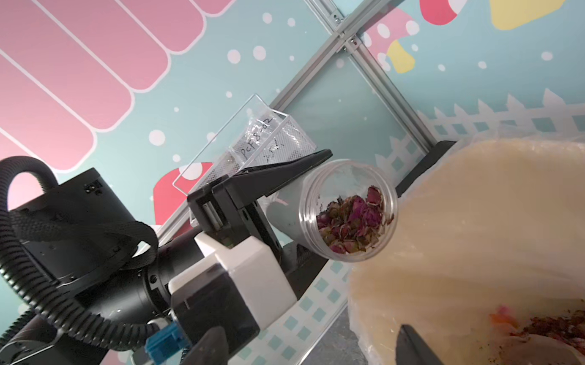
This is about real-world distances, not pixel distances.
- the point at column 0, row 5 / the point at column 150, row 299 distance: 26 in
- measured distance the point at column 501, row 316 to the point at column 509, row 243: 4 in
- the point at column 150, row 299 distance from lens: 8 in
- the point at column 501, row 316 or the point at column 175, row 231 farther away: the point at column 175, row 231
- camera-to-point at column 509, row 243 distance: 10 in
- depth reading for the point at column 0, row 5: 22 in
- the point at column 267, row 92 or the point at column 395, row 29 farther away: the point at column 267, row 92
